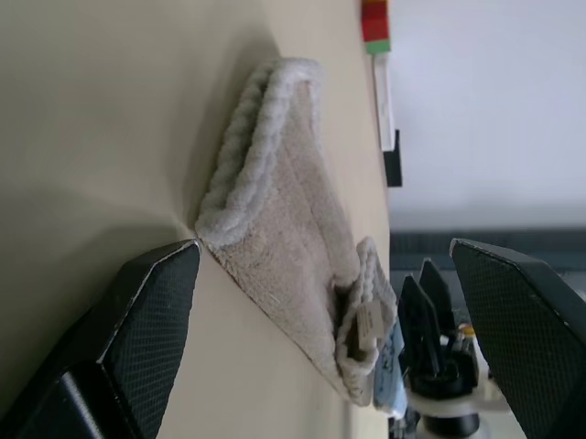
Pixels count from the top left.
**Question:** How long is it, the white label located at x=369, y=315, in m? Reply in plain English.
**Answer:** Taking its longest dimension, the white label located at x=369, y=315 measures about 0.030 metres.

